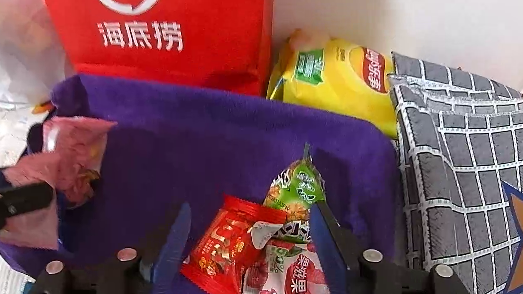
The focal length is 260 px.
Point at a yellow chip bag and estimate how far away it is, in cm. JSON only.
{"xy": [340, 77], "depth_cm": 23.4}
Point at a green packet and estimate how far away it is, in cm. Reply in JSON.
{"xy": [296, 188], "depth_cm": 15.8}
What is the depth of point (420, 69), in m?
0.226
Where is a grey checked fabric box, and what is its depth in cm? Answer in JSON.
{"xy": [468, 131], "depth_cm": 20.2}
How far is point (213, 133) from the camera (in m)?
0.237
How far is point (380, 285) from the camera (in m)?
0.059
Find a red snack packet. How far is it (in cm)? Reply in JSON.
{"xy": [231, 244], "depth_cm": 15.3}
